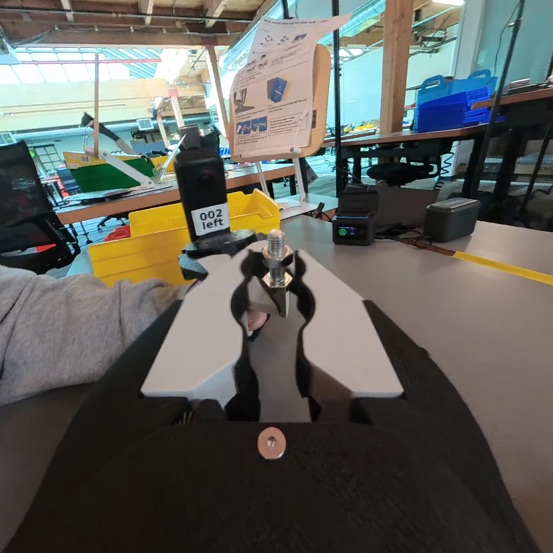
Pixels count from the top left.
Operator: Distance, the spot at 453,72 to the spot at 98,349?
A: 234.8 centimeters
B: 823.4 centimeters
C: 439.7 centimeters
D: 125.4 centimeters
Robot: C: 439.7 centimeters
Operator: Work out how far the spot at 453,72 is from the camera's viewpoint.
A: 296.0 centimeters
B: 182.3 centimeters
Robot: A: 296.0 centimeters
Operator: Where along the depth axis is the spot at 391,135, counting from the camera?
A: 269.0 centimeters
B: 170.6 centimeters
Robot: B: 170.6 centimeters
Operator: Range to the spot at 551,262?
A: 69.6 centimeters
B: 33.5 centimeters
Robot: B: 33.5 centimeters
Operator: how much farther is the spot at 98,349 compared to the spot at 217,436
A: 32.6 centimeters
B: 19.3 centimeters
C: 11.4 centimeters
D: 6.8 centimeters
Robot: B: 19.3 centimeters
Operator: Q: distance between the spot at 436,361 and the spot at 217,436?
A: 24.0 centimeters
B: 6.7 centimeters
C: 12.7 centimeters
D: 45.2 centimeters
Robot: A: 24.0 centimeters
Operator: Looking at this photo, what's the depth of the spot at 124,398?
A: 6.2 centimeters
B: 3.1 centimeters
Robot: A: 6.2 centimeters
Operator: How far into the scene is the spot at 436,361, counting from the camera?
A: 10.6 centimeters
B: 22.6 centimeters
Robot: B: 22.6 centimeters
